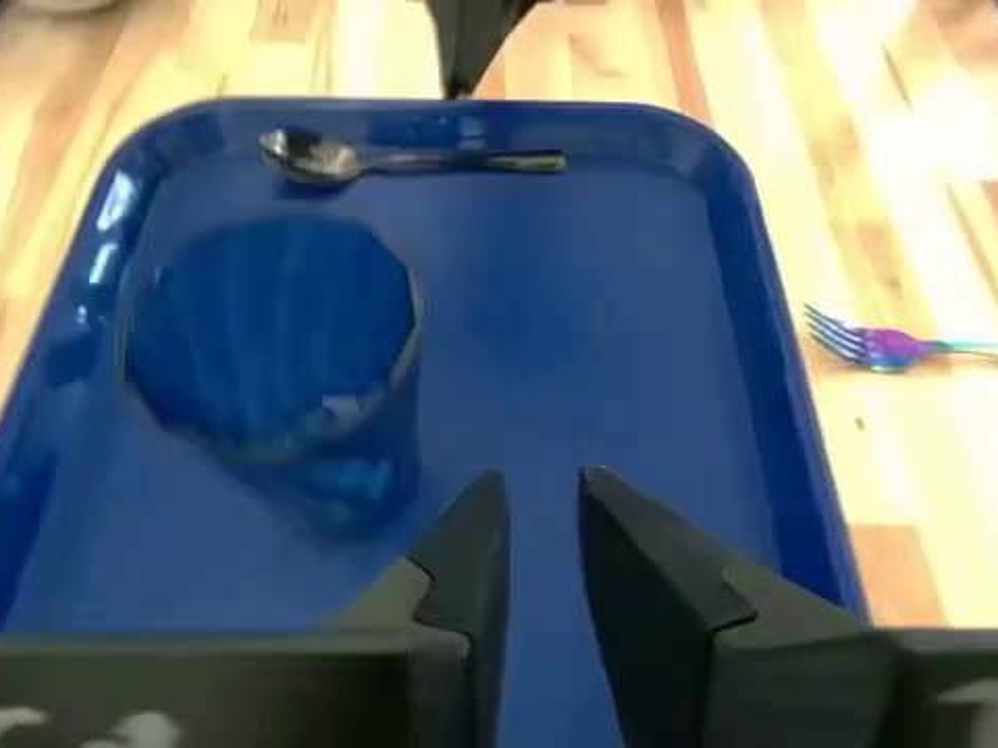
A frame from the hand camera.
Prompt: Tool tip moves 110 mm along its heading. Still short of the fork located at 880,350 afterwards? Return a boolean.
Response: True

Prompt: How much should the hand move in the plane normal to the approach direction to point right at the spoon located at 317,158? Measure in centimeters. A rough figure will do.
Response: 10 cm to the left, 4 cm up

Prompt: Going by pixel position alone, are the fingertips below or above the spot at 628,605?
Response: Above

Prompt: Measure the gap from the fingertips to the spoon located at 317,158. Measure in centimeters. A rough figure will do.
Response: Around 32 cm

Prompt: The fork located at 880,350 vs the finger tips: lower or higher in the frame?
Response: Higher

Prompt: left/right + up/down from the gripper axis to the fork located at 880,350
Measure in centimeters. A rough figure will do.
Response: 19 cm to the right, 5 cm down

